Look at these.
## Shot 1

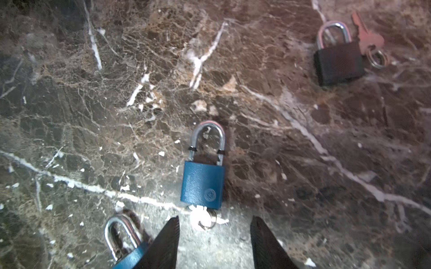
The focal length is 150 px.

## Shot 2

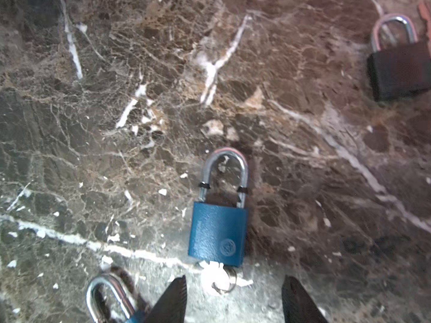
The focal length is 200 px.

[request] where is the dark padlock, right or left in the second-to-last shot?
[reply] Right.
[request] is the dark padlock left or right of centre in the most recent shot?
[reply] Right.
